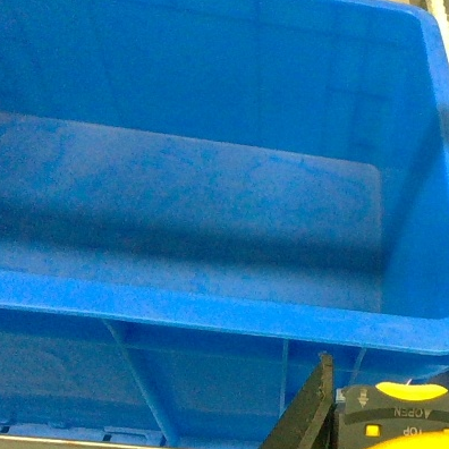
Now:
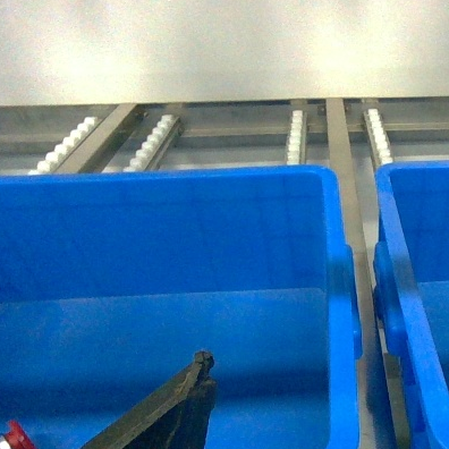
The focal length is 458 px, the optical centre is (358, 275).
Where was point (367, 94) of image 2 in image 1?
out of view
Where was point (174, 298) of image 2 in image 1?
[207, 145]
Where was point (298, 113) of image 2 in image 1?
out of view
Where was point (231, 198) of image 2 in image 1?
[303, 28]
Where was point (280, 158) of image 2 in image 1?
hidden
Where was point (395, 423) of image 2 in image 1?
out of view
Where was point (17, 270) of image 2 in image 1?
[25, 71]
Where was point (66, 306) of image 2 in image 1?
[80, 130]
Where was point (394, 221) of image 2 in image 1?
out of view
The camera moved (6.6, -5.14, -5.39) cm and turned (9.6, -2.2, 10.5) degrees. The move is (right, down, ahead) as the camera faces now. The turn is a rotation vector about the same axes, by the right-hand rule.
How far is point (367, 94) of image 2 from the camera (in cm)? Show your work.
In image 1: out of view, so can't triangulate
Estimated depth ≈ 104.9 cm
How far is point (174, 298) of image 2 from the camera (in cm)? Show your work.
In image 1: (207, 145)
Lens distortion: small
With the camera's turn undone = (207, 145) rotated by (-9.6, 2.2, -10.5) degrees = (217, 252)
Disparity in y = 252 − 298 = -46 px
Pixels from centre = 252 − 275 = -23 px
Depth = (focal length × move down − pixels from centre × move ahead) ÷ disparity = (458 × (-5.14) − (-23) × (-5.39)) ÷ (-46) = (-2354.12 − 123.97) ÷ (-46) = -2478.09 ÷ (-46) = 53.9 cm
